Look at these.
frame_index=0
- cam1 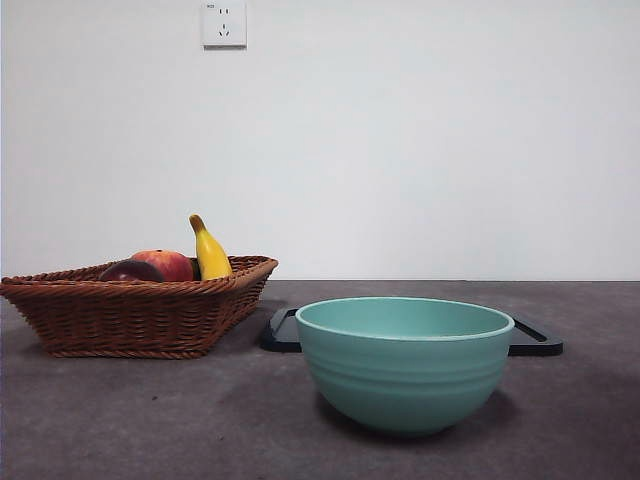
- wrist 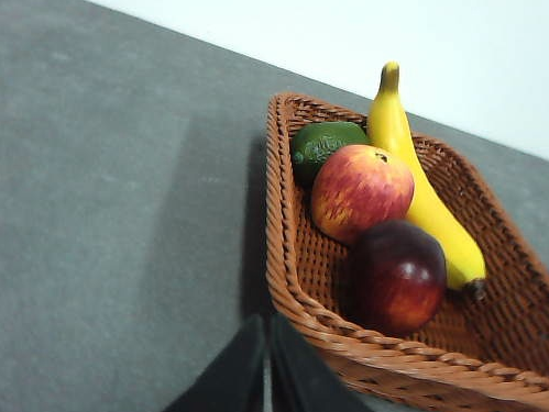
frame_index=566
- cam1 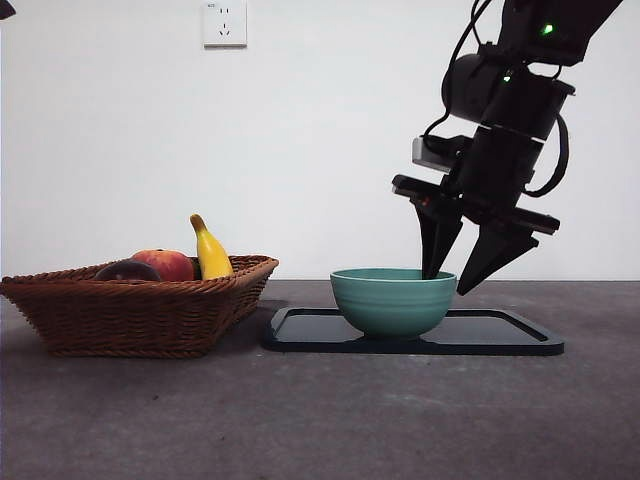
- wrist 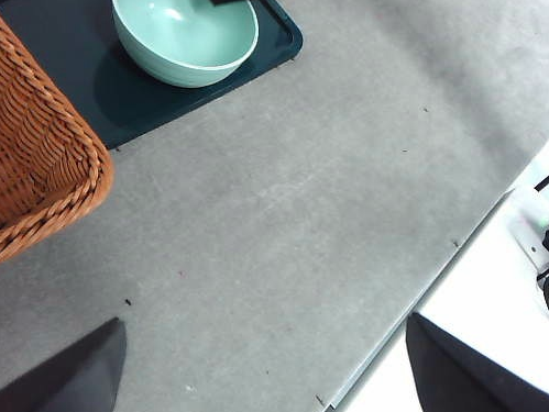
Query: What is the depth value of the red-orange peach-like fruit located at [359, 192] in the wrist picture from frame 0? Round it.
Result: 34 centimeters.
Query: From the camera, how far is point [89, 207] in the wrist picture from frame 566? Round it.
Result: 31 centimeters.
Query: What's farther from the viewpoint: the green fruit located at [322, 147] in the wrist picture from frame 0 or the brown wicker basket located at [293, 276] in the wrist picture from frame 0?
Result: The green fruit.
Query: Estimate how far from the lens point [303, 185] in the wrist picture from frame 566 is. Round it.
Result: 46 centimeters.
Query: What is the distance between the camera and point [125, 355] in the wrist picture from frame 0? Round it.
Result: 24 centimeters.
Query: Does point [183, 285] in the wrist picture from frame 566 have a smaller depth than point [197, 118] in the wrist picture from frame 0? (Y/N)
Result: Y.
